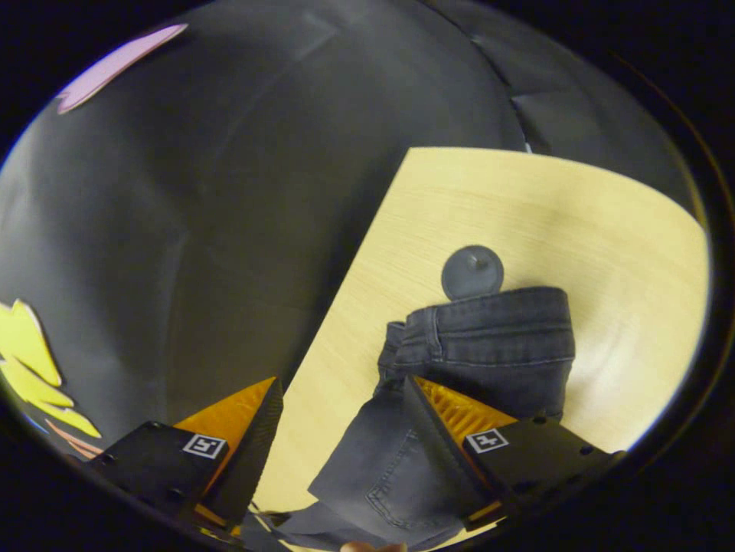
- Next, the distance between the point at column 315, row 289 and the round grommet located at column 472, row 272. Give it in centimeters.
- Approximately 18.5 cm
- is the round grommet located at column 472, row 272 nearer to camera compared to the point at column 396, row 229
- Yes
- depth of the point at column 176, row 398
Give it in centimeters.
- Approximately 18.9 cm
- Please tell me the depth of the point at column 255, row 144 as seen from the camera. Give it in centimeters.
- Approximately 17.6 cm
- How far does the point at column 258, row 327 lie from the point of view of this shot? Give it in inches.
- Approximately 9.9 in
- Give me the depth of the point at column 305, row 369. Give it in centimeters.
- Approximately 31.1 cm
